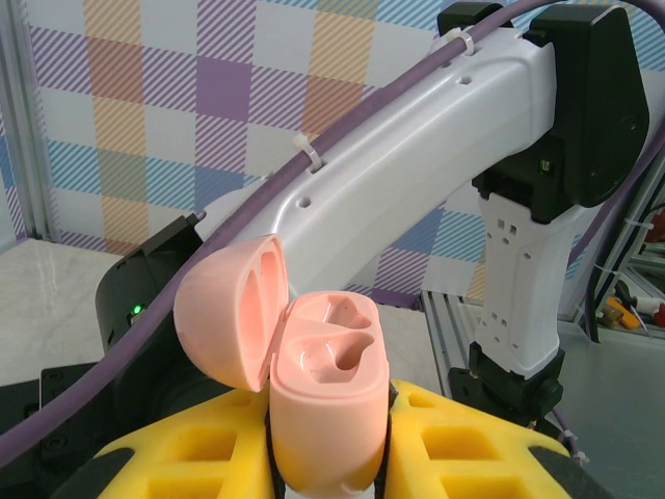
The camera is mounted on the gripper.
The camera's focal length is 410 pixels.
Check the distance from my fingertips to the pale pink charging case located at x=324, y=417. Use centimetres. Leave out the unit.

3.4

